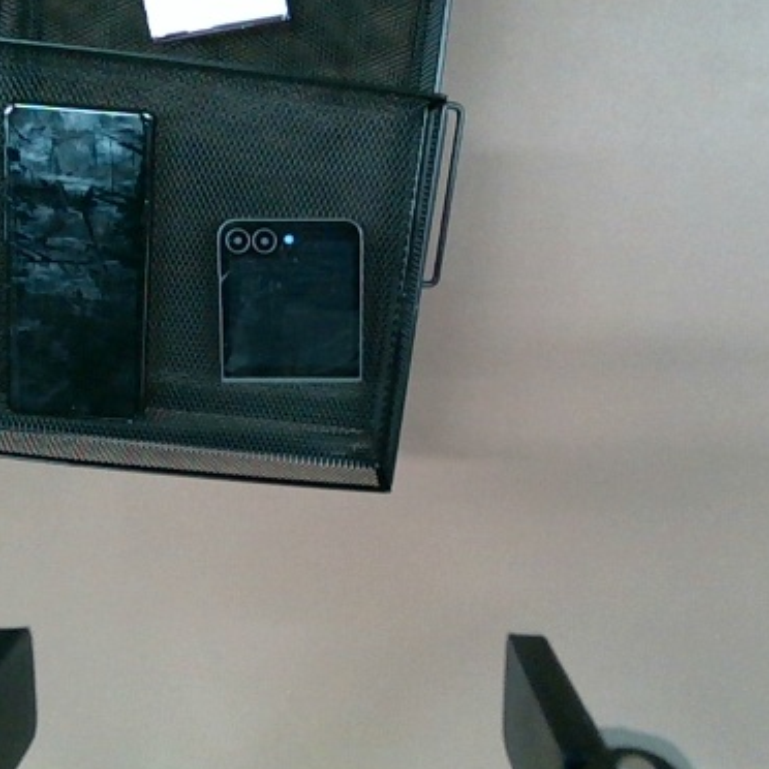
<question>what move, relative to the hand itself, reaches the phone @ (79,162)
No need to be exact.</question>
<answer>107 mm left; 130 mm up; 237 mm forward</answer>
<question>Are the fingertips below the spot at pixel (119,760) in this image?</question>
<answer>no</answer>
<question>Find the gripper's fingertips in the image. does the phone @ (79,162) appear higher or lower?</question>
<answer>higher</answer>
